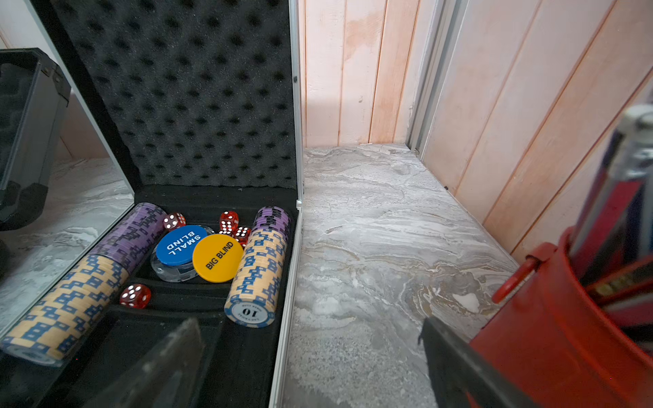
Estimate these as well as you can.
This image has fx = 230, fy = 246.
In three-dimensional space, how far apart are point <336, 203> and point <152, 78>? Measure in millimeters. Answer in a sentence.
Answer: The actual distance between point <336, 203> and point <152, 78> is close to 245 millimeters.
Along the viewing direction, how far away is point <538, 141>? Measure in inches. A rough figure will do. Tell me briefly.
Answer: Point <538, 141> has a depth from the camera of 11 inches.
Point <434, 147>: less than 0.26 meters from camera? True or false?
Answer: False.
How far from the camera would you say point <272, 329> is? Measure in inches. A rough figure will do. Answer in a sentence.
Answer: From where the picture was taken, point <272, 329> is about 7 inches away.
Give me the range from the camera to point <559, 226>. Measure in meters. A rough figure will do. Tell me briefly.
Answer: Point <559, 226> has a depth from the camera of 0.26 meters.
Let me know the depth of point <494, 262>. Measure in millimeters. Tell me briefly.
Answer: Point <494, 262> has a depth from the camera of 249 millimeters.
